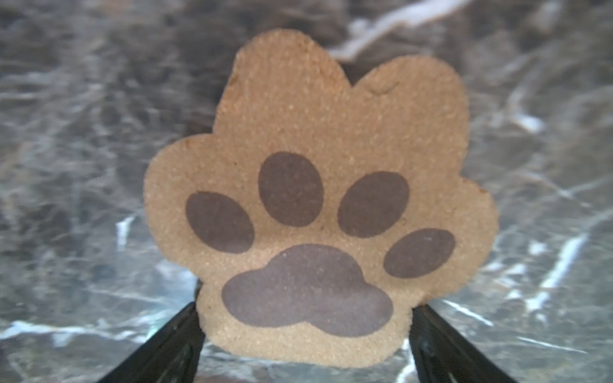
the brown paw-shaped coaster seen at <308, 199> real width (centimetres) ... 11.4
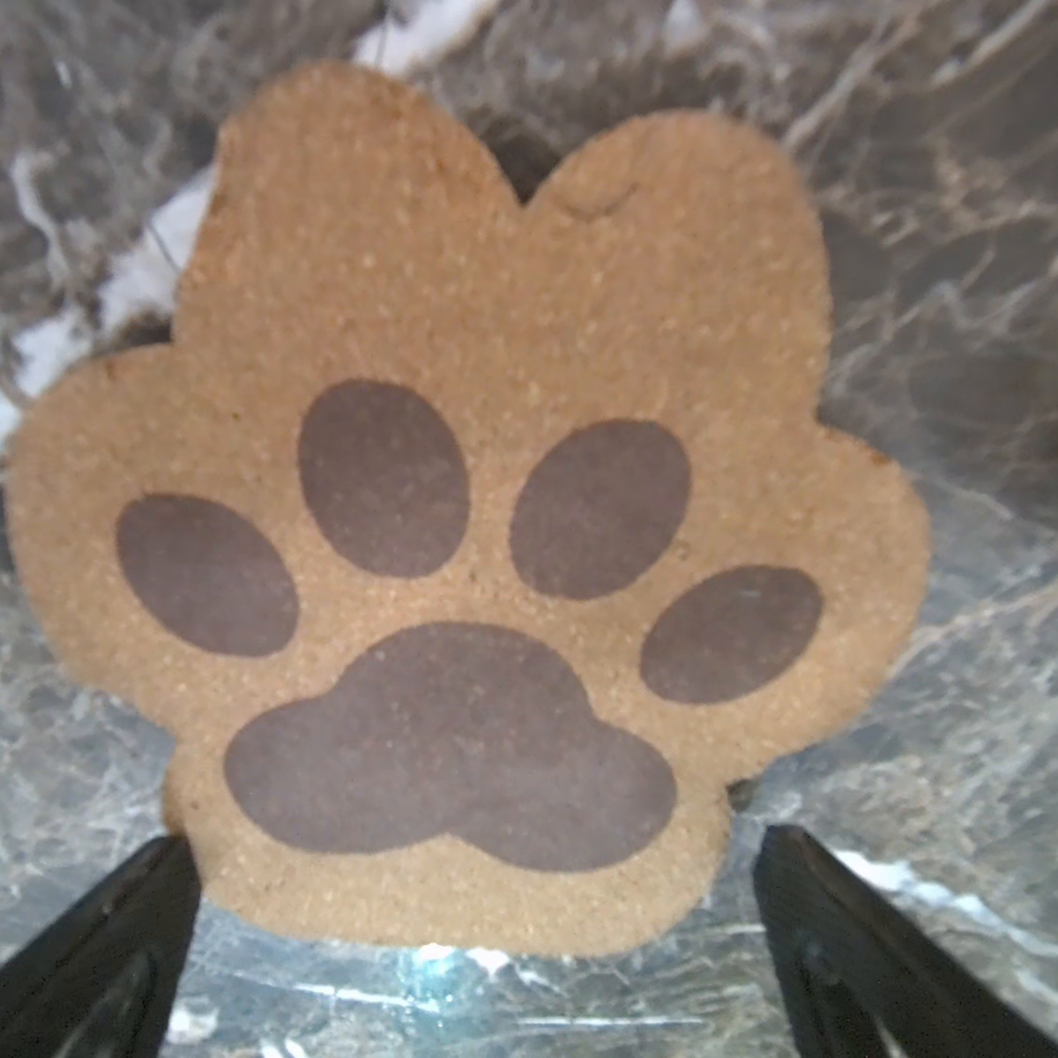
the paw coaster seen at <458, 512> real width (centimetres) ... 11.6
